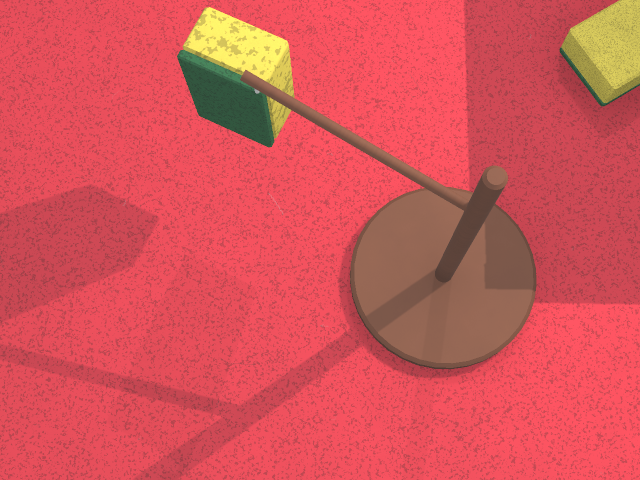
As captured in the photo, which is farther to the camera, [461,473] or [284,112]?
[461,473]

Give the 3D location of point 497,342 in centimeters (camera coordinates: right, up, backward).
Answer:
(13.0, -7.5, -64.7)

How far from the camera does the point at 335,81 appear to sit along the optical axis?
0.720 m

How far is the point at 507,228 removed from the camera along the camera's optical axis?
26.39 inches

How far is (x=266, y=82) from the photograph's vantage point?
1.610 ft

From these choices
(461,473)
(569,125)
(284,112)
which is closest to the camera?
(284,112)

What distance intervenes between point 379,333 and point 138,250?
0.646 feet

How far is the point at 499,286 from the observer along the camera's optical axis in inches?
25.92

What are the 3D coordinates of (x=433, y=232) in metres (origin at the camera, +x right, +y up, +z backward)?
(0.086, 0.006, -0.670)

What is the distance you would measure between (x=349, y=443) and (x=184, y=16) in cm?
37.3

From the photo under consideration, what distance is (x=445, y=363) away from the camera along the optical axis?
0.644 m

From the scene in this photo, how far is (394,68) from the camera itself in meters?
0.722

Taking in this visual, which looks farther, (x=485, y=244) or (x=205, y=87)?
(x=485, y=244)

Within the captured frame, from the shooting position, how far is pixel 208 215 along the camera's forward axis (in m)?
0.690

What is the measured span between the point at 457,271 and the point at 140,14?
33.9 centimetres

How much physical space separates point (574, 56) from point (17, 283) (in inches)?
18.57

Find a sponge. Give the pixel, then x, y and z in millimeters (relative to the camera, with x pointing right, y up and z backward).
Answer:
(223, 69), at (-55, 98, -506)

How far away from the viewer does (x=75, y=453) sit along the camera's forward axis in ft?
2.110
